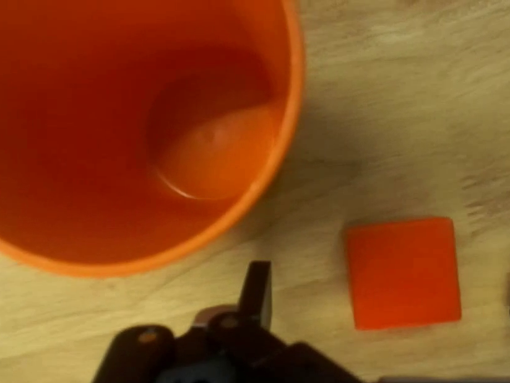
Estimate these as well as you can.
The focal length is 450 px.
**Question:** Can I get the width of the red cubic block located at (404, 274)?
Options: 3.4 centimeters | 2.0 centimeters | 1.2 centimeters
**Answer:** 3.4 centimeters

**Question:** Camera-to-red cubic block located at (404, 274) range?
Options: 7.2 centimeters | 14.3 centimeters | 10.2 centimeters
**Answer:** 14.3 centimeters

